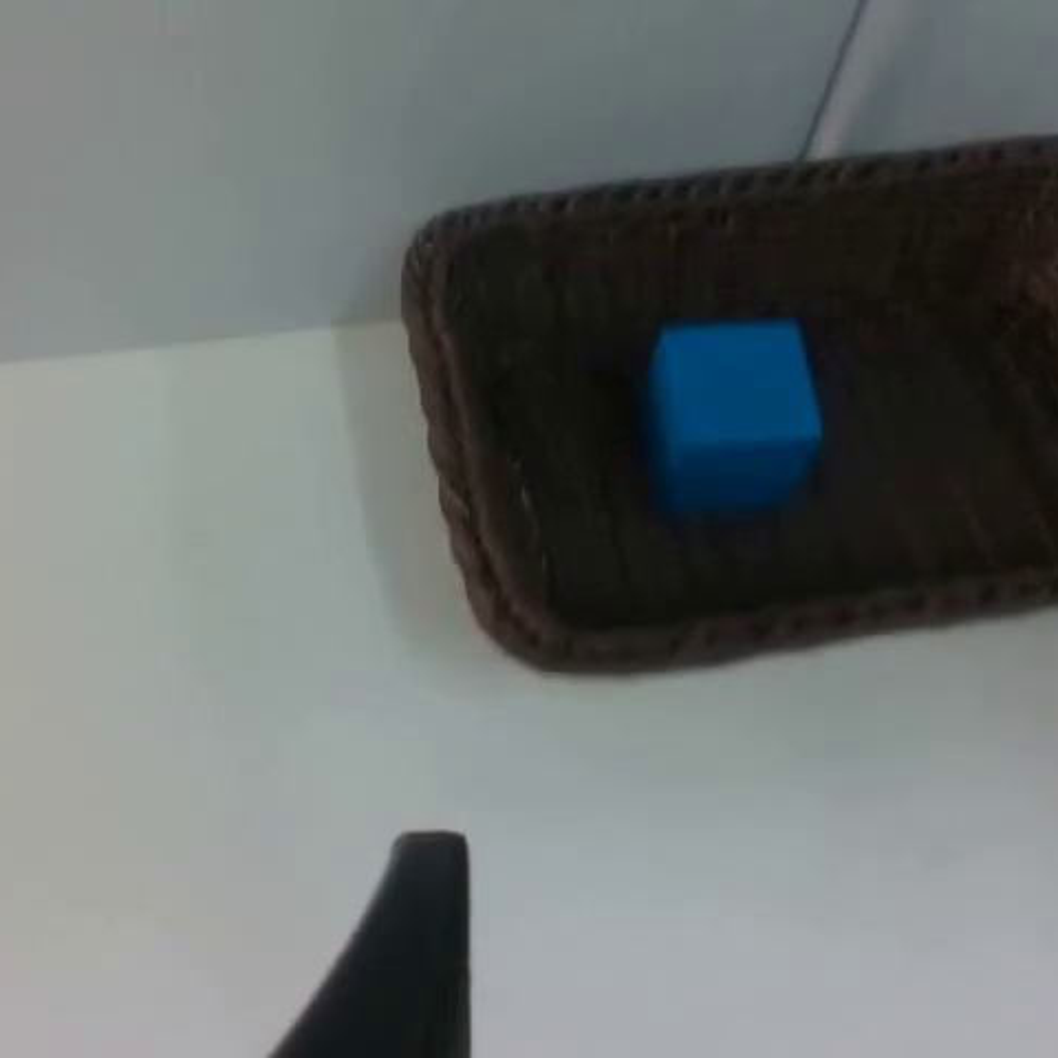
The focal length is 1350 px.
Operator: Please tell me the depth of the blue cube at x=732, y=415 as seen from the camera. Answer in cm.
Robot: 46.1
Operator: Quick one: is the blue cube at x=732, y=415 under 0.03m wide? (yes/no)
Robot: no
